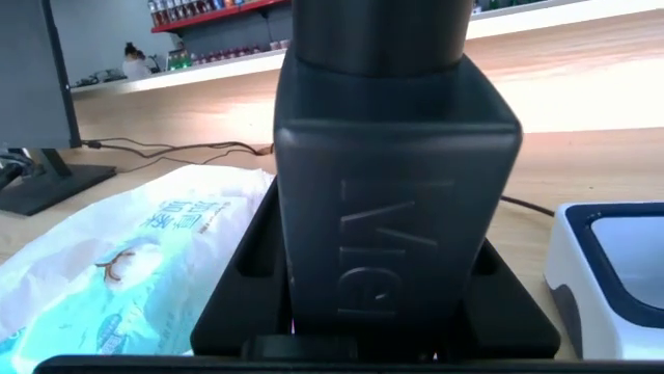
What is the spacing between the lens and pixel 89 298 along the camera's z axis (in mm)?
217

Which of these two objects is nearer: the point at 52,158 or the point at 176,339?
the point at 176,339

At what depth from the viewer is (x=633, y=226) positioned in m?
0.221

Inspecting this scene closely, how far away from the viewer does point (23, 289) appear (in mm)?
269

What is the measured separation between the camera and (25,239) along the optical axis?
20.67 inches

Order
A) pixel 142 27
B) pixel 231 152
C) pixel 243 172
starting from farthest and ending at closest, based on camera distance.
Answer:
1. pixel 142 27
2. pixel 231 152
3. pixel 243 172

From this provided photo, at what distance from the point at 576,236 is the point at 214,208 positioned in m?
0.290

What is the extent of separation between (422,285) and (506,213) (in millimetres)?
336

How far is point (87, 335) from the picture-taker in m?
0.196

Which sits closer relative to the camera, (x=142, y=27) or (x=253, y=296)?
(x=253, y=296)

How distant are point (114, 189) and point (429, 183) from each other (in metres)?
0.734

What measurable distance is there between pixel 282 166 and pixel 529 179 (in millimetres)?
439

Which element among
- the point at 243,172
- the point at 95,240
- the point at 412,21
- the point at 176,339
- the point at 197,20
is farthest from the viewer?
the point at 197,20

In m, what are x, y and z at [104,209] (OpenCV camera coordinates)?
(-0.244, 0.024, 0.362)

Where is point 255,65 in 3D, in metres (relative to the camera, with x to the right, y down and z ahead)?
(-0.122, -0.191, 0.539)

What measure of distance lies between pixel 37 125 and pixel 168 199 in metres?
0.456

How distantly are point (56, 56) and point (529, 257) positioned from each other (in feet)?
2.347

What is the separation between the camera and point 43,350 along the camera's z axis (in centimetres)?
19.0

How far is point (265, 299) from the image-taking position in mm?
72

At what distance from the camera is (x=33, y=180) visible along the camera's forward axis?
777 millimetres

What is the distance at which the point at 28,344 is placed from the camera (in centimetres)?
19.3

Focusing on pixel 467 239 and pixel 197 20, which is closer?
pixel 467 239

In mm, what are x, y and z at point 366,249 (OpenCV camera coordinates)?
(6, 11, 62)
